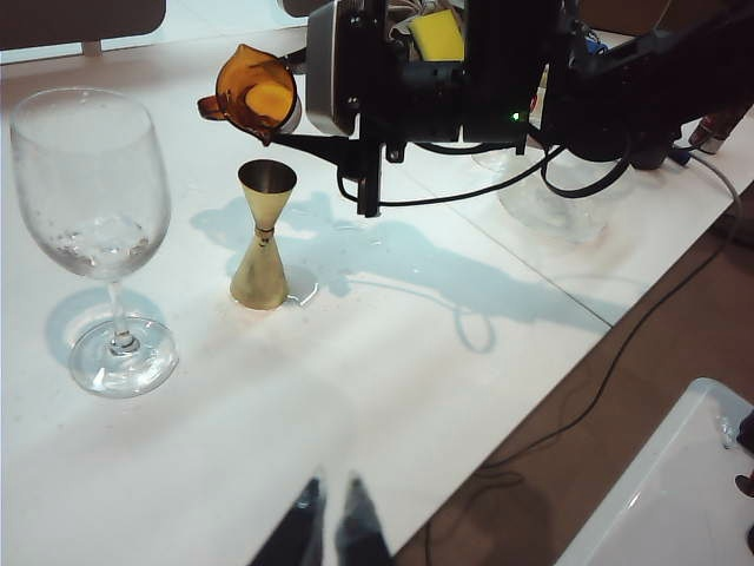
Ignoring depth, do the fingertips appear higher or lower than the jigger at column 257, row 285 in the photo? lower
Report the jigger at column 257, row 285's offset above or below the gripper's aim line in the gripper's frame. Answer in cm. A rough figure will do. 14 down
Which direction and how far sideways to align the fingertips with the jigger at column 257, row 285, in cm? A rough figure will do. 11 left
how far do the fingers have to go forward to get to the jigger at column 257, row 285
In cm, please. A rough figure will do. 33
